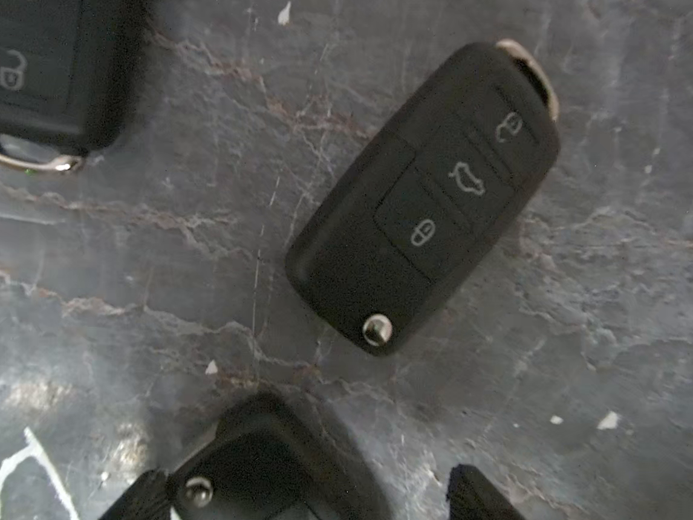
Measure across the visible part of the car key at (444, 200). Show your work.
Real size ~ 3.4 cm
Endpoints: (371, 140), (495, 242)
Apparent size = sqrt((495 - 371)**2 + (242 - 140)**2) = 161 px
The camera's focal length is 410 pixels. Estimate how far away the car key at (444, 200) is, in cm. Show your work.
Depth = focal length * real size / apparent size = 410 * 3.4 / 161 = 8.7 cm
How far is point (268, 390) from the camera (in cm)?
10.2
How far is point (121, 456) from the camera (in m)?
0.101
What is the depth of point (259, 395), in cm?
10.1
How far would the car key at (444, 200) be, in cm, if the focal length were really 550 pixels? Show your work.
Depth = focal length * real size / apparent size = 550 * 3.4 / 161 = 11.6 cm
